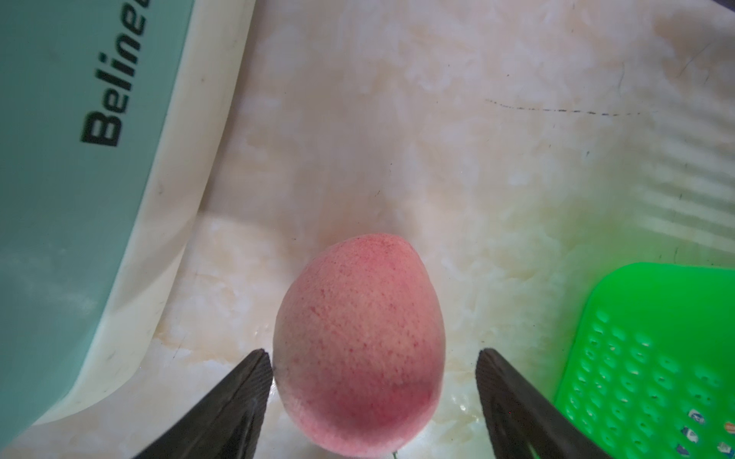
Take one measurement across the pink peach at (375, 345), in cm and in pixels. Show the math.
Real size ≈ 6.1 cm
Endpoints: (273, 345), (445, 345)
Size in pixels = 445 - 273 = 172 px
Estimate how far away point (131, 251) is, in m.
0.087
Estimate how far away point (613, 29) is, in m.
0.140
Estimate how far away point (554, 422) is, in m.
0.062
